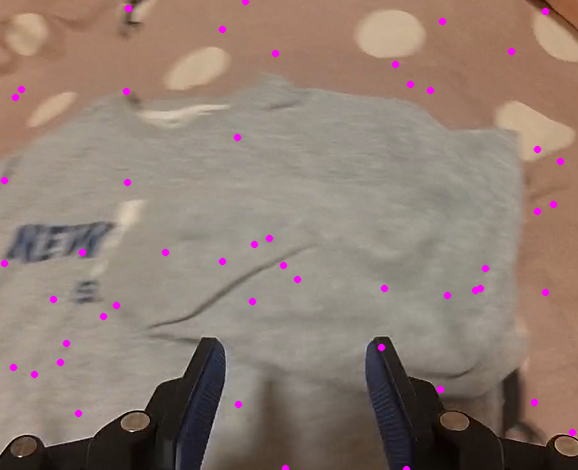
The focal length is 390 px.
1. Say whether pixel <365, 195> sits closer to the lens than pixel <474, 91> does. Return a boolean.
true
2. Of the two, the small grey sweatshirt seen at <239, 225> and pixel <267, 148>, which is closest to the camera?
the small grey sweatshirt seen at <239, 225>
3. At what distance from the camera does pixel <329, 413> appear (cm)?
14.4 centimeters
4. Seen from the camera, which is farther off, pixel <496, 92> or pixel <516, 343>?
pixel <496, 92>
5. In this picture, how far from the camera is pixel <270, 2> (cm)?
36.2 centimeters
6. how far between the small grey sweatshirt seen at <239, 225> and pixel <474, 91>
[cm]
22.1 centimeters
